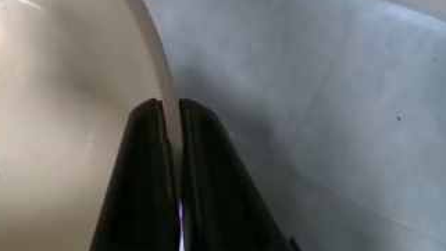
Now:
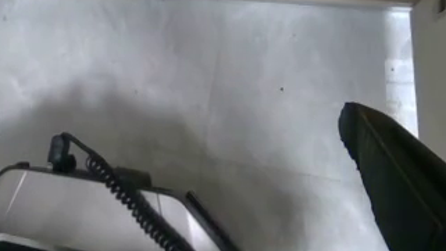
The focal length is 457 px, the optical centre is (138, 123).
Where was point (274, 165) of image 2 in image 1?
[362, 201]
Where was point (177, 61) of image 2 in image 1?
[282, 51]
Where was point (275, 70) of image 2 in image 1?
[399, 94]
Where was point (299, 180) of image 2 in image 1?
[386, 226]
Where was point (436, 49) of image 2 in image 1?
out of view
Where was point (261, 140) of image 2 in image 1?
[356, 170]
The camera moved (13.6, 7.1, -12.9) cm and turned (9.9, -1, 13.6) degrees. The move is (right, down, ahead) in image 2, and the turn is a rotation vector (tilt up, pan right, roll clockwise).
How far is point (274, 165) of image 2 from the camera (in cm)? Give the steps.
In image 1: (362, 201)
Lens distortion: small
With the camera's turn undone = (362, 201) rotated by (-9.9, 1, -13.6) degrees = (402, 226)
Parallax in x = 402 - 274 = 128 px
Pixels from centre = 402 - 138 = 264 px
Depth = (focal length * move right - pixels from centre * move ahead) / parallax = (457 * 13.6 - 264 * (-12.9)) / 128 = (6215.2 - (-3405.6)) / 128 = 9620.8 / 128 = 75.2 cm
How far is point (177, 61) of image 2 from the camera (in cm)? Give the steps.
In image 1: (282, 51)
Lens distortion: small
With the camera's turn undone = (282, 51) rotated by (-9.9, 1, -13.6) degrees = (277, 97)
Parallax in x = 277 - 177 = 100 px
Pixels from centre = 277 - 138 = 139 px
Depth = (focal length * move right - pixels from centre * move ahead) / parallax = (457 * 13.6 - 139 * (-12.9)) / 100 = (6215.2 - (-1793.1)) / 100 = 8008.3 / 100 = 80.1 cm
